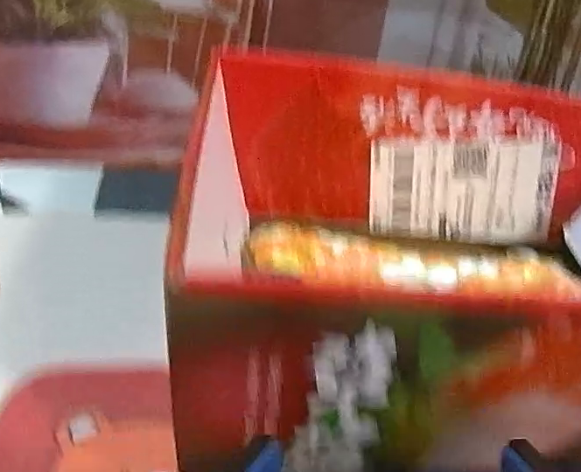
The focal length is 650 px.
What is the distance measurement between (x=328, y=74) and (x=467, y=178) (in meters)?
0.12

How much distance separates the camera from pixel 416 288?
19.1cm

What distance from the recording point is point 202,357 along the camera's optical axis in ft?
0.66

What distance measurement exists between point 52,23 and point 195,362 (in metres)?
0.46

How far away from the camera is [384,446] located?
22.8cm

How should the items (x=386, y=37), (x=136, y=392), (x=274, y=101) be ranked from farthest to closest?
(x=386, y=37)
(x=274, y=101)
(x=136, y=392)

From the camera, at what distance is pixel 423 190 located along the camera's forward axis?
1.349 ft

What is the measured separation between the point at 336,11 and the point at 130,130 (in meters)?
0.22

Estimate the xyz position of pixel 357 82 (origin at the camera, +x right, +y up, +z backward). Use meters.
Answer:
(0.038, 0.091, -0.374)

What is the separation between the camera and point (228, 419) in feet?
0.71

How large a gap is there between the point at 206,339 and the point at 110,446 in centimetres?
11.7

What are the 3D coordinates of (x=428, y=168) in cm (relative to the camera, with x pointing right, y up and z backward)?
(8.6, 4.4, -40.3)

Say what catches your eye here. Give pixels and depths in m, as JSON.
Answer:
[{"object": "white barcode label", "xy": [462, 188], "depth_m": 0.411}, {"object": "red cardboard box", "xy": [488, 371], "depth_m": 0.210}]

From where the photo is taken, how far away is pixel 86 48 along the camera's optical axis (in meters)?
0.57

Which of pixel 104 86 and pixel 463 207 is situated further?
pixel 104 86

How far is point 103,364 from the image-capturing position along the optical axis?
0.32 meters

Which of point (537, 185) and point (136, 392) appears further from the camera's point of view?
point (537, 185)

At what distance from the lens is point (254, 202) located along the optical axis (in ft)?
1.35
